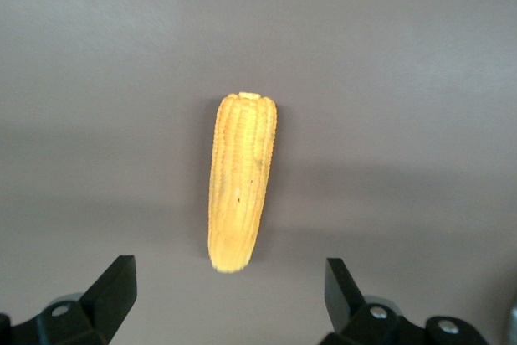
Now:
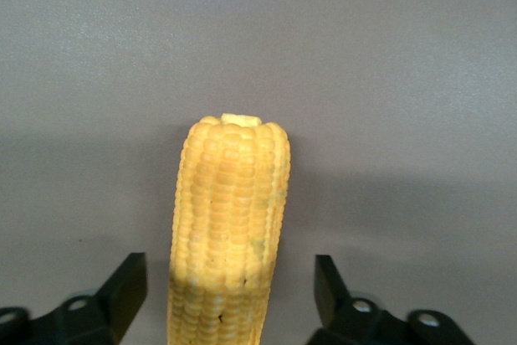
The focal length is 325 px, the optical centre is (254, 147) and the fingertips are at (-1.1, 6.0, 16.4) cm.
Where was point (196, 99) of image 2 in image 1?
[222, 83]
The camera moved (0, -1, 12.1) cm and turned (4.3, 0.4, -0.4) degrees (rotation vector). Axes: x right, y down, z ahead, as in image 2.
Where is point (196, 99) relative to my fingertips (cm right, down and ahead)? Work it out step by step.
Match in image 1: (222, 83)
Lens distortion: small
Corrected for the turn = (222, 83) rotated by (-4.3, -0.4, 0.4) degrees = (220, 108)
Disparity in x = 220 - 196 = 24 px
Pixels from centre = 220 - 254 = -34 px
Depth = (focal length × move right - pixels from centre × move ahead) / disparity = (325 × 0 - (-34) × 12.1) / 24 = (0 - (-411.4)) / 24 = 411.4 / 24 = 17.1 cm
Right of the camera = (x - centre x) × depth / focal length = (196 - 254) × 17.1 / 325 = -3.1 cm
Down from the camera = (y - centre y) × depth / focal length = (99 - 147) × 17.1 / 325 = -2.5 cm
Offset = (right, down, depth) - fingertips = (-3.1, -2.5, 17.1) - (-1.1, 6.0, 16.4) = (-2.0, -8.5, 0.7) cm
Would closing now pinch that exact spot? no
